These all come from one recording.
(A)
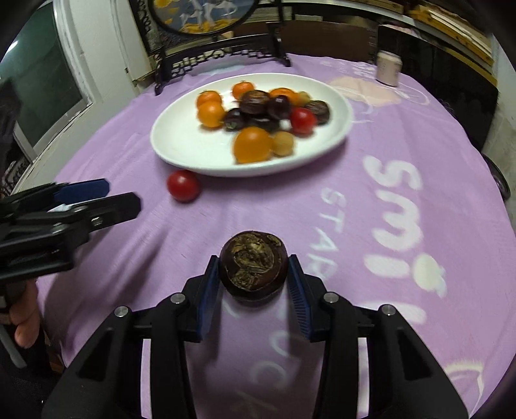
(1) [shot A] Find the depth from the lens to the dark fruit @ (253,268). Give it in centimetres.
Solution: Roughly 10.4 cm.
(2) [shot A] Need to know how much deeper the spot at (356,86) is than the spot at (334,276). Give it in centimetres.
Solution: Roughly 18.9 cm.
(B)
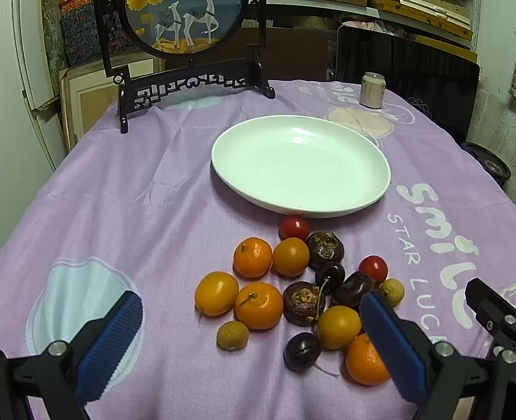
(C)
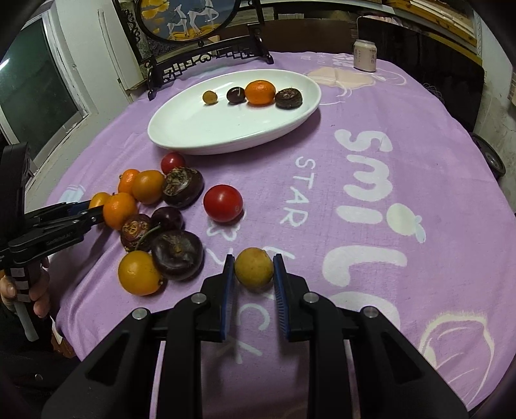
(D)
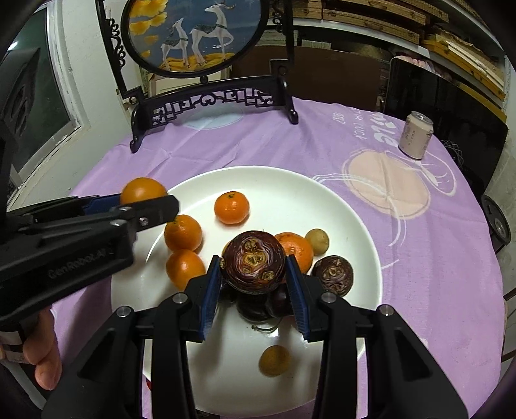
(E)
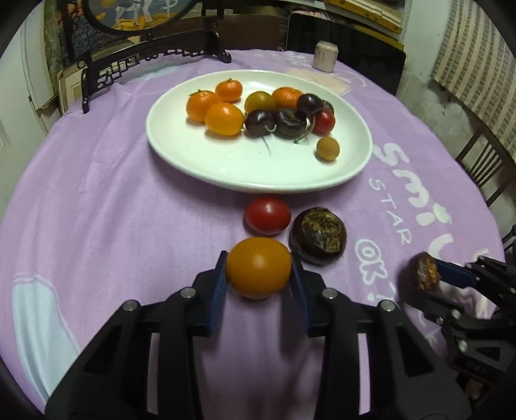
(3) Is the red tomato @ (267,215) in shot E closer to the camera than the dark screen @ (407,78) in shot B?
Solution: Yes.
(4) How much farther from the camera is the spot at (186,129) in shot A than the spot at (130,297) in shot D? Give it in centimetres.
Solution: 9.8 cm.
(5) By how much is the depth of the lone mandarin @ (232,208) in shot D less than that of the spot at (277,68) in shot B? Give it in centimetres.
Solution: 101.1 cm.
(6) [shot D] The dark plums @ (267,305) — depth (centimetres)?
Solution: Roughly 12.8 cm.
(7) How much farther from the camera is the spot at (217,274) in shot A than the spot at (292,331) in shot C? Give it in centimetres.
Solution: 4.8 cm.
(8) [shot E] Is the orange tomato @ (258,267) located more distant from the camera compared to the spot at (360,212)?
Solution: No.
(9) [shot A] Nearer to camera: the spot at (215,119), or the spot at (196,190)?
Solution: The spot at (196,190).
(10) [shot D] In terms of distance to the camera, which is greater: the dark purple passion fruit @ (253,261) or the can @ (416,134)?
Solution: The can.
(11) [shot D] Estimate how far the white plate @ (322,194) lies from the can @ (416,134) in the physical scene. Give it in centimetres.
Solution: Roughly 27.8 cm.
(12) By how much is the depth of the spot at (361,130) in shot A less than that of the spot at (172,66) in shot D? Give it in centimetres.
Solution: 9.1 cm.
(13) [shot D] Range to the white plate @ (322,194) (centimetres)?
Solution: Roughly 21.0 cm.
